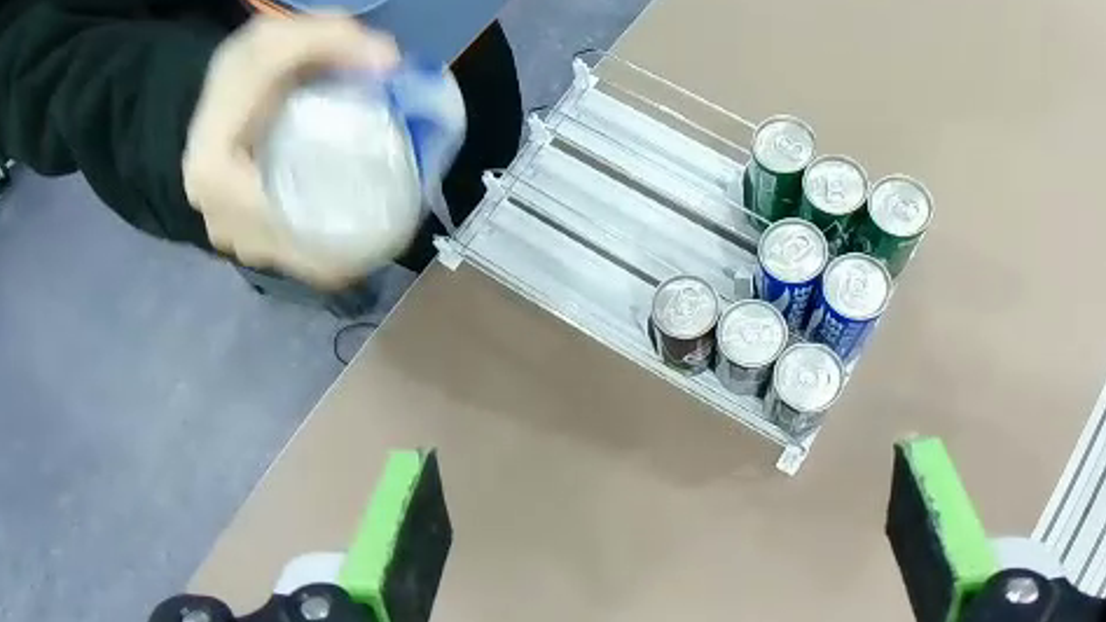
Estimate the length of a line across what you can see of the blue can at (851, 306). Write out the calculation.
True span ≈ 4.7 cm
Opposite edges: (820, 289), (875, 320)
Span in the image = √((875 - 820)² + (320 - 289)²) = 63 px
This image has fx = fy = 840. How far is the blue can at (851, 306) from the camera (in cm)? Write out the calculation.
Distance from the camera = focal length × true span / span in the image = 840 × 4.7 / 63 = 62.7 cm
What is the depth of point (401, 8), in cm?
47.9
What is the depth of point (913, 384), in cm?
70.8
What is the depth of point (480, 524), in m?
0.670
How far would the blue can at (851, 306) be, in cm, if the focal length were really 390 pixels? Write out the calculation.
Distance from the camera = focal length × true span / span in the image = 390 × 4.7 / 63 = 29.1 cm
